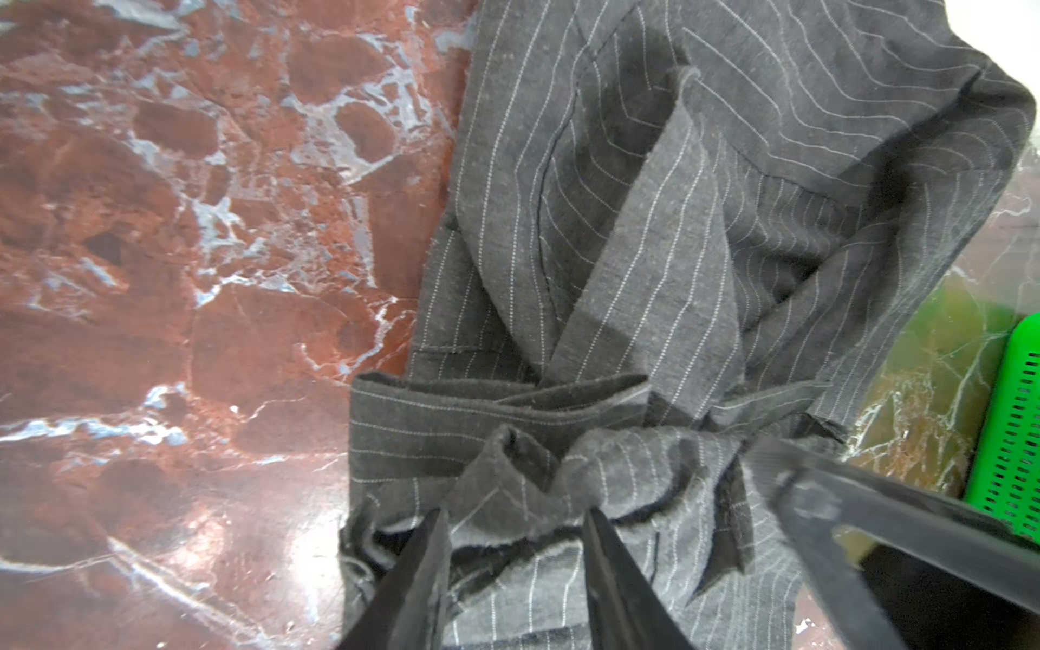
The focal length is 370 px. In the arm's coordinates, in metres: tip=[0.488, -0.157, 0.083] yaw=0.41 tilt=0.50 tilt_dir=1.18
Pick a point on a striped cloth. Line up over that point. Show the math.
Striped cloth: pixel (648, 253)
Spot straight below the gripper: (514, 533)
Gap right in the picture ≈ 0.059 m
Gap up in the picture ≈ 0.068 m
Picture right, in the arm's axes = (cos(yaw), sin(yaw)) = (cos(0.41), sin(0.41)) = (0.917, 0.399)
Picture up, in the arm's axes = (-sin(yaw), cos(yaw)) = (-0.399, 0.917)
Move = gap right × picture right + gap up × picture up = 0.059 × (0.917, 0.399) + 0.068 × (-0.399, 0.917) = (0.027, 0.086) m
Goal = tip + move = (0.488, -0.157) + (0.027, 0.086) = (0.515, -0.071) m
Distance to move = √(0.027² + 0.086²) = 0.090 m
Lined up to begin with (within 0.02 m)? 0.090 ≥ 0.02, so no
